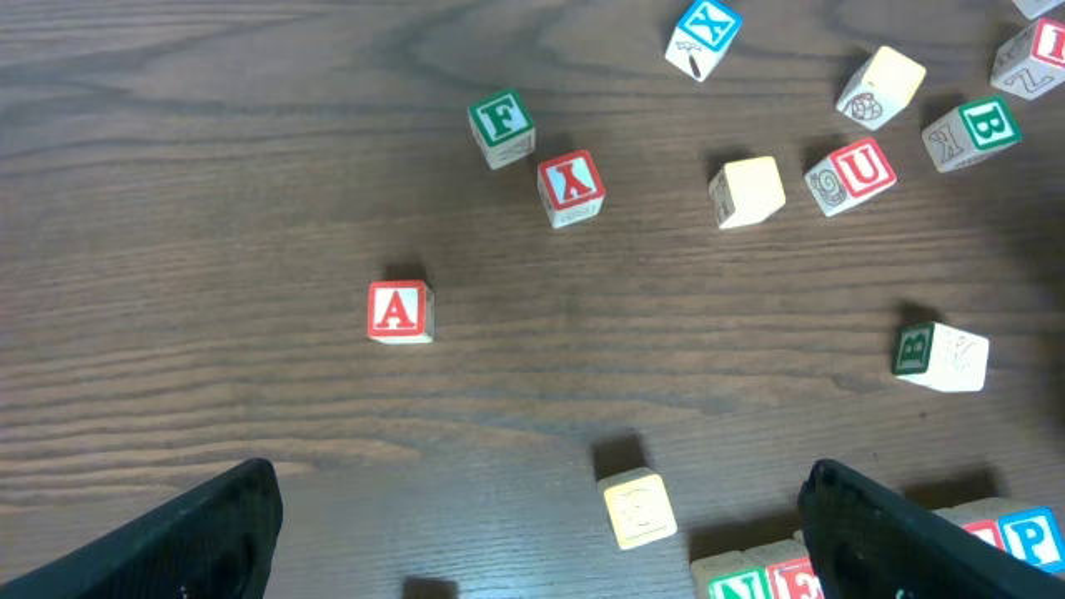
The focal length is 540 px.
How much jaw opening does the yellow-faced cube @ (634, 490) require? (Unit: centimetres) Close to 3.0 cm.
Not the length, the width: how wide is the green-lettered cube @ (501, 118)? (Unit: centimetres) Maybe 3.4 cm.
The yellow-faced cube @ (634, 490) — depth? (Unit: centimetres) It's 27.2 cm away.
